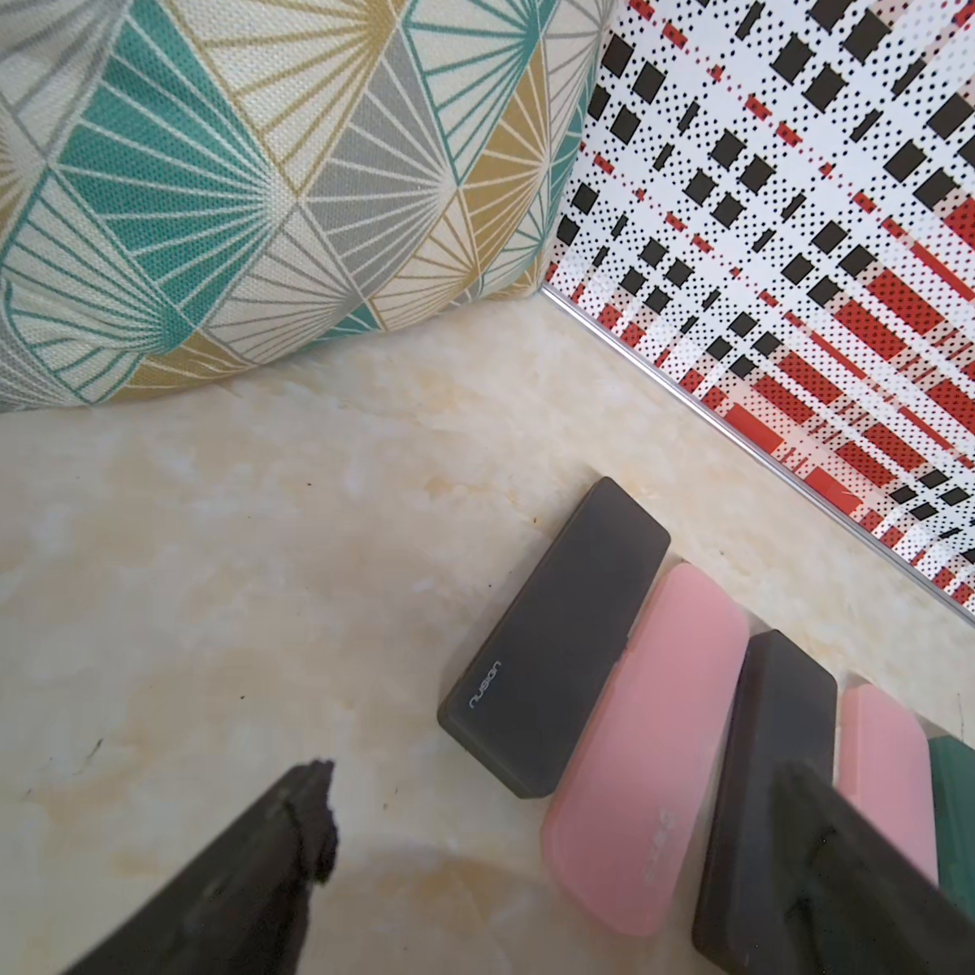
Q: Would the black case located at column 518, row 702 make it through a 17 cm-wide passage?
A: yes
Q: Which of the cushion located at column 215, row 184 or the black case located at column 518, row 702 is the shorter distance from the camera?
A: It's the cushion.
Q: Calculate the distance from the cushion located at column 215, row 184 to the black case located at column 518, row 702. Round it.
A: Just about 25 cm.
